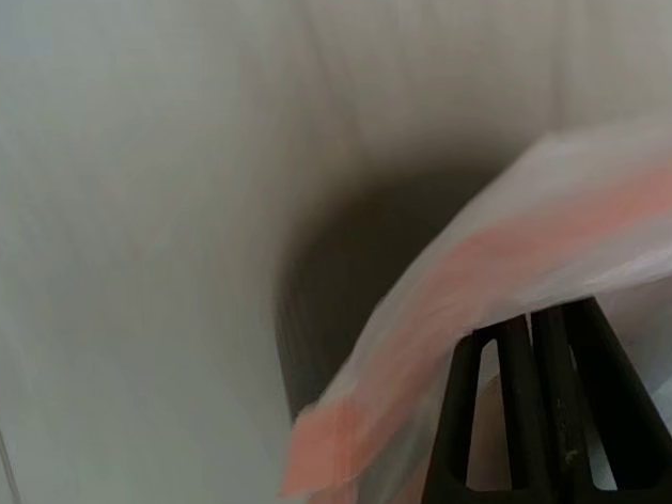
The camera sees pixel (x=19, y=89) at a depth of 33.2 centimeters.
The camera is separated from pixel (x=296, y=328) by 39.4 centimeters.
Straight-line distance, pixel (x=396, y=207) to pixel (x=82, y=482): 22.5 centimeters.
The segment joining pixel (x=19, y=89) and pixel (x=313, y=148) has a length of 12.8 centimeters.
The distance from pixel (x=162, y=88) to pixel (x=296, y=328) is 13.8 centimeters.
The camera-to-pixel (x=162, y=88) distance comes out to 34.3 centimeters.
